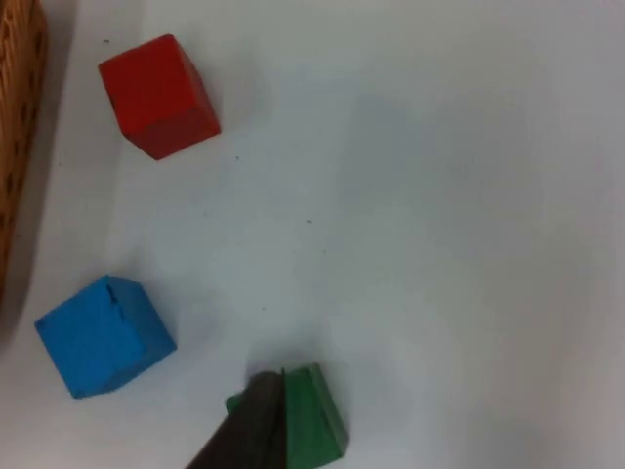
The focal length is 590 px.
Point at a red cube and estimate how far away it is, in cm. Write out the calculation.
Pixel: (158, 94)
Edges: (136, 48), (181, 149)
Size in the image = √((181 − 136)² + (149 − 48)²) = 111 px
True size ≈ 6.6 cm
Distance from the camera = focal length × true size ÷ size in the image = 590 × 6.6 ÷ 111 = 35.1 cm
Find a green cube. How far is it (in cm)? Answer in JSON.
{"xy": [310, 417], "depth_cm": 30.4}
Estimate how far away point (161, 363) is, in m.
0.371
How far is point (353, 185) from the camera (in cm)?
37.1
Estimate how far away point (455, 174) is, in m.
0.363
